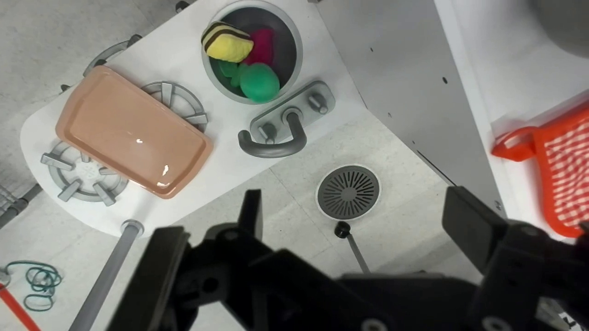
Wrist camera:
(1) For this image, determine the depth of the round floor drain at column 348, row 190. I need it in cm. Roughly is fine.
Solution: Roughly 119 cm
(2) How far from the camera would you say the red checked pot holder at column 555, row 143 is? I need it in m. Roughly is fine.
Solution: Roughly 0.22 m
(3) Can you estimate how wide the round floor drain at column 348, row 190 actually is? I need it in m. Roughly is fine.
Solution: Roughly 0.23 m
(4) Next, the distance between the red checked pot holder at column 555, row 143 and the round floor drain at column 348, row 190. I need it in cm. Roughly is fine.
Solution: Roughly 97 cm
